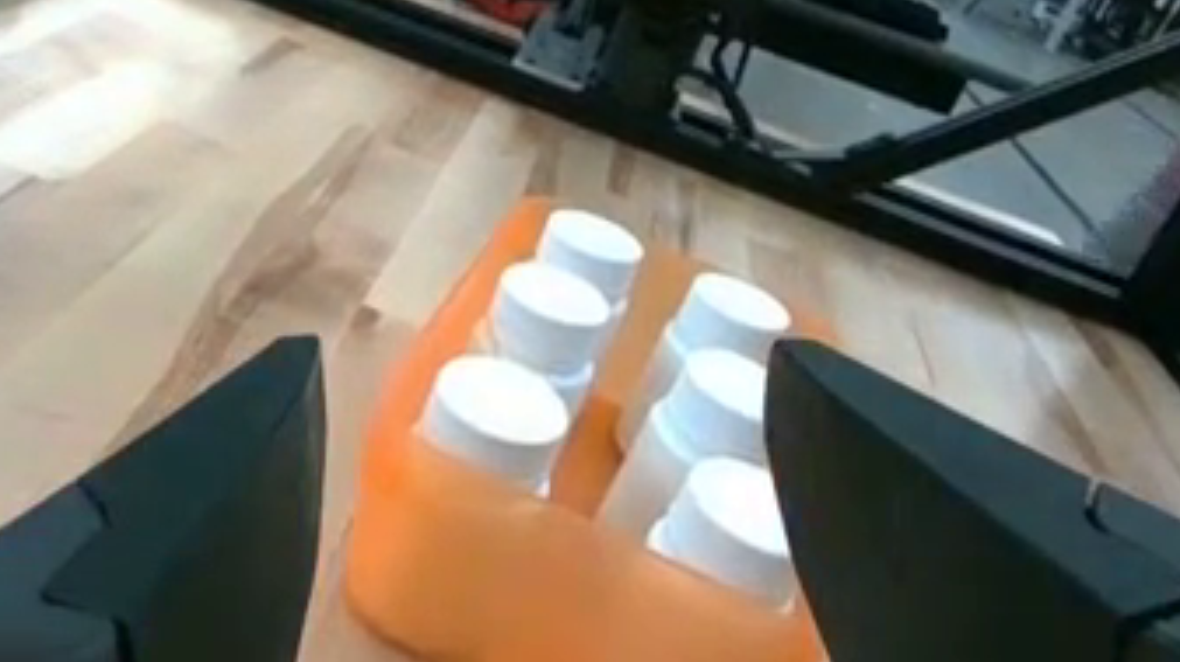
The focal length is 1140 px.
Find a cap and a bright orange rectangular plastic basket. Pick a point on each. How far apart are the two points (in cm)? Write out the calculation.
Cap: pixel (495, 418), depth ≈ 28.4 cm
Bright orange rectangular plastic basket: pixel (495, 583), depth ≈ 28.5 cm
Offset across the image ≈ 4.2 cm
Depth offset = 28.5 - 28.4 = 0.1 cm
Distance = √(offset across the image² + depth offset²) = √(4.2² + 0.1²) = 4.2 cm
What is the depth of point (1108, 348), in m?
0.706
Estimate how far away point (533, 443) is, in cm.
28.1
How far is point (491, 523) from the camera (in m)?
0.279
